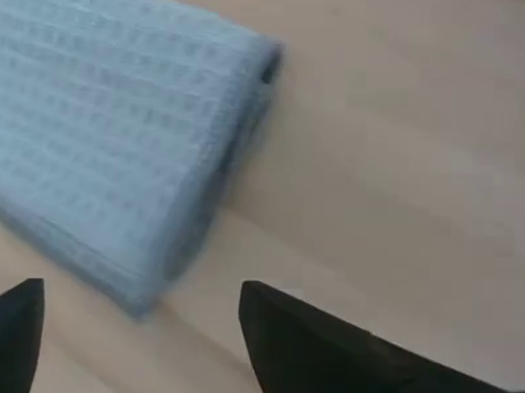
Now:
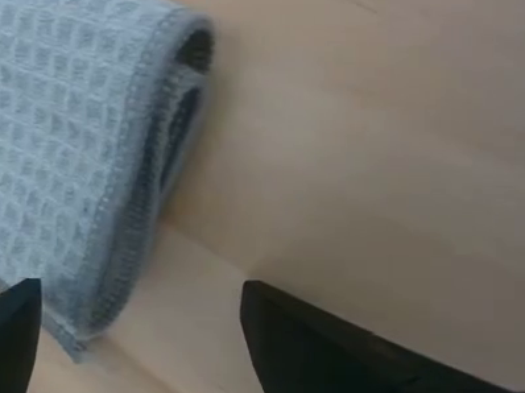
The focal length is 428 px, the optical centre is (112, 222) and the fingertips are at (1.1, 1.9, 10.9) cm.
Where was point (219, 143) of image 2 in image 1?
[271, 141]
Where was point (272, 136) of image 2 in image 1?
[314, 136]
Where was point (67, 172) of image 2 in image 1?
[155, 156]
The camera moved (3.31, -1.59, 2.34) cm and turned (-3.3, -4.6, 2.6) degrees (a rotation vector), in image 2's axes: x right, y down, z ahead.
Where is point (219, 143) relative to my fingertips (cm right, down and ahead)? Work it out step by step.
In image 1: (271, 141)
Lens distortion: small
Without the rotation = (271, 141) rotated by (3.3, 4.6, -2.6) degrees = (309, 104)
Disparity in x = 309 - 219 = 90 px
Pixels from centre = 309 - 112 = 197 px
Depth = (focal length * move right - pixels from centre * move ahead) / disparity = (428 * 3.31 - 197 * 2.34) / 90 = (1416.68 - 460.98) / 90 = 955.7 / 90 = 10.6 cm
Right of the camera = (x - centre x) * depth / focal length = (219 - 112) * 10.6 / 428 = 2.6 cm
Down from the camera = (y - centre y) * depth / focal length = (143 - 222) * 10.6 / 428 = -2.0 cm
From the fingertips = (right, down, depth) - fingertips = (2.6, -2.0, 10.6) - (1.1, 1.9, 10.9) = (1.5, -3.9, -0.3) cm
If I closed now, would that point be between the fingertips? no
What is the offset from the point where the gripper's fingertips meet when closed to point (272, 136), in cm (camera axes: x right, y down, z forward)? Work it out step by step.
In image 1: (314, 136)
Lens distortion: small
Without the rotation = (314, 136) rotated by (3.3, 4.6, -2.6) degrees = (356, 95)
Disparity in x = 356 - 272 = 84 px
Pixels from centre = 356 - 112 = 244 px
Depth = (focal length * move right - pixels from centre * move ahead) / disparity = (428 * 3.31 - 244 * 2.34) / 84 = (1416.68 - 570.96) / 84 = 845.72 / 84 = 10.1 cm
Right of the camera = (x - centre x) * depth / focal length = (272 - 112) * 10.1 / 428 = 3.8 cm
Down from the camera = (y - centre y) * depth / focal length = (136 - 222) * 10.1 / 428 = -2.0 cm
From the fingertips = (right, down, depth) - fingertips = (3.8, -2.0, 10.1) - (1.1, 1.9, 10.9) = (2.7, -3.9, -0.8) cm
If I closed now, would that point be between the fingertips? no
